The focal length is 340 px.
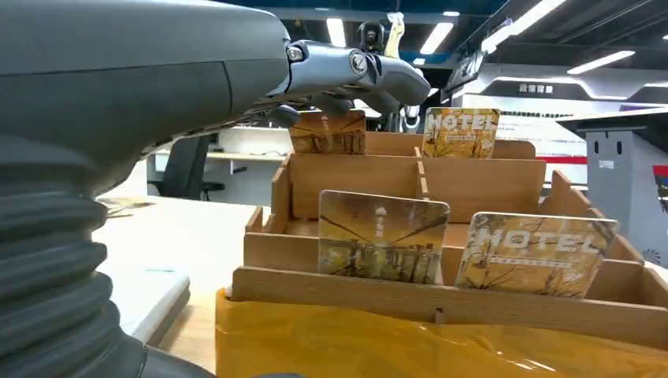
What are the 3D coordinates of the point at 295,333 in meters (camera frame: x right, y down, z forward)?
(-0.017, 0.063, 0.151)

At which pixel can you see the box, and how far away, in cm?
(441,302), 14.3 cm

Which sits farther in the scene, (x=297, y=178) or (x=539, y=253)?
(x=297, y=178)

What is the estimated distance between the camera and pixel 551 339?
0.458ft

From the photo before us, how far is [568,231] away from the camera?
12.4 cm

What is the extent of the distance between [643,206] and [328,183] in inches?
51.98

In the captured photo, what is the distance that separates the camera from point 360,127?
226 millimetres

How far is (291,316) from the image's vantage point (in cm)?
15.0

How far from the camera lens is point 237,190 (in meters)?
2.863

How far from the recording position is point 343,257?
150mm

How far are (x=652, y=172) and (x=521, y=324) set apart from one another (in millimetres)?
1336

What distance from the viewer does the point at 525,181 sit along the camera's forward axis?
0.239 meters

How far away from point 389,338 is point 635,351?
0.097 m

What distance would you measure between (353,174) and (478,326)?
0.442 ft

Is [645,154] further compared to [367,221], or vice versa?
[645,154]

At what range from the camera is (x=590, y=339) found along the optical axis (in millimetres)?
138

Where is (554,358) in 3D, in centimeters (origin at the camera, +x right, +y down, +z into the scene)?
(9.1, 6.9, 13.8)
